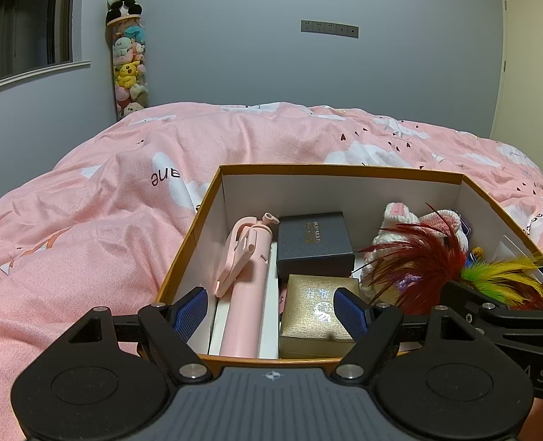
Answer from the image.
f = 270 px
What's the distance to the point at (113, 133) from the camera position?
0.626 m.
What depth would a depth sensor at the camera report for the point at (133, 195)?
0.326 m.
Compute the depth of the pink quilt at (103, 213) in camera coordinates.
0.324 m.
Roughly how much farther back than the point at (326, 319) is the point at (264, 31)?
1.419 m.
Is the gap between the camera and the open cardboard box at (342, 168) smaller than 0.4 m? Answer yes or no.
Yes.
Find the distance between the point at (85, 247) and the camera.
0.195 m.
Which one's nearer, the point at (384, 234) or the point at (98, 104)?
The point at (384, 234).
